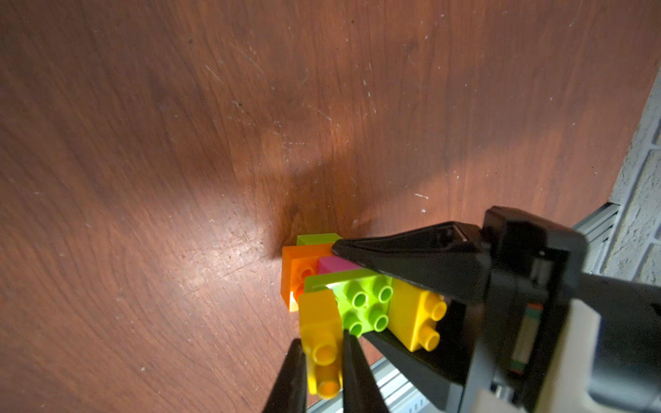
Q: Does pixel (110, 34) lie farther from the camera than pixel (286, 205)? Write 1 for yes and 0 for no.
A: 0
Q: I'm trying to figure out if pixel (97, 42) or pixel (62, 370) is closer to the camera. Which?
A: Pixel (97, 42).
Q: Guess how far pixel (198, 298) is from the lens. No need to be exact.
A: 16 centimeters.
